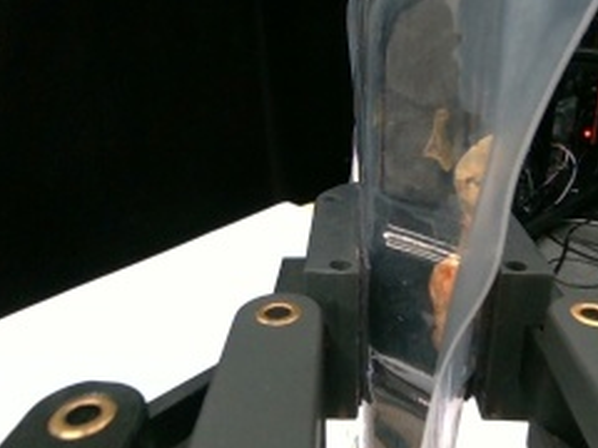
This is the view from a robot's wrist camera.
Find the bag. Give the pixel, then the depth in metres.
column 429, row 222, 0.078 metres
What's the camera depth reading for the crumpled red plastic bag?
I don't see any crumpled red plastic bag in this image.
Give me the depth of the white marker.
This photo doesn't show any white marker.
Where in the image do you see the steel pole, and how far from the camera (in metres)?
The camera can't see the steel pole from here.
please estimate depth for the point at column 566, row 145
Its depth is about 1.783 metres.
